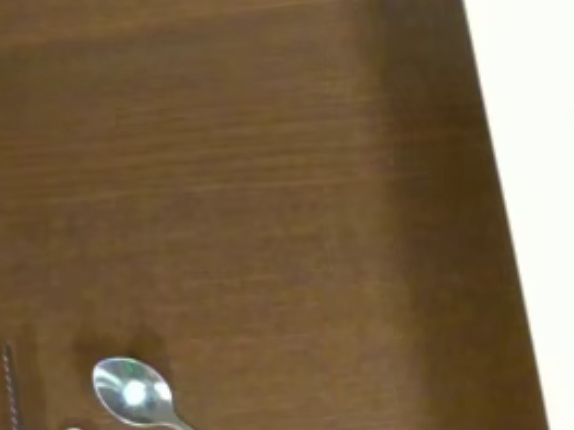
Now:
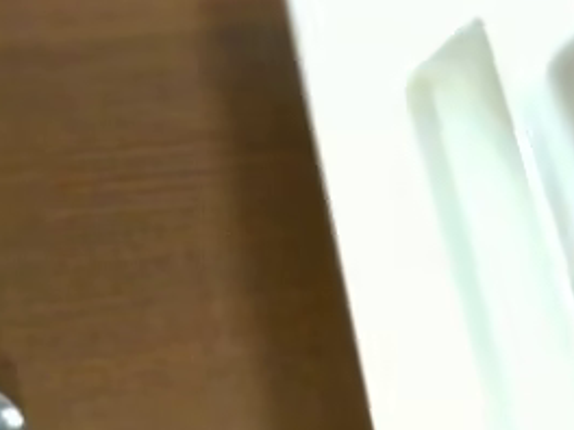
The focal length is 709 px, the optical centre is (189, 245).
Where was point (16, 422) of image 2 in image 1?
[167, 396]
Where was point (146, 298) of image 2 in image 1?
[297, 277]
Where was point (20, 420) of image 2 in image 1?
[171, 394]
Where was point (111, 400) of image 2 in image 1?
[261, 379]
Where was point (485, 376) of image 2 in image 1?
out of view
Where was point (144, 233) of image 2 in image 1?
[295, 210]
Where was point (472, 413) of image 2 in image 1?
out of view
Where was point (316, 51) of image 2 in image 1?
[486, 15]
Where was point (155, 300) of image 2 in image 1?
[306, 279]
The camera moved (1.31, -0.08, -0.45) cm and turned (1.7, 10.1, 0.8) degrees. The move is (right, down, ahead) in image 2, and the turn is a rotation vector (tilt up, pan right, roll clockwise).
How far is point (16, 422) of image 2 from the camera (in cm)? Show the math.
Match in image 1: (167, 396)
Lens distortion: small
With the camera's turn undone = (167, 396) rotated by (-1.7, -10.1, -0.8) degrees = (42, 423)
Shift in x = 42 − 16 = 26 px
Pixels from centre = 42 − 189 = -147 px
Depth = (focal length × move right − pixels from centre × move ahead) / shift = (709 × 1.31 − (-147) × (-0.45)) / 26 = (928.79 − 66.15) / 26 = 862.64 / 26 = 33.2 cm
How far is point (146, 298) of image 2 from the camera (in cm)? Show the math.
Match in image 1: (297, 277)
Lens distortion: small
With the camera's turn undone = (297, 277) rotated by (-1.7, -10.1, -0.8) degrees = (172, 297)
Shift in x = 172 − 146 = 26 px
Pixels from centre = 172 − 189 = -17 px
Depth = (focal length × move right − pixels from centre × move ahead) / shift = (709 × 1.31 − (-17) × (-0.45)) / 26 = (928.79 − 7.65) / 26 = 921.14 / 26 = 35.4 cm
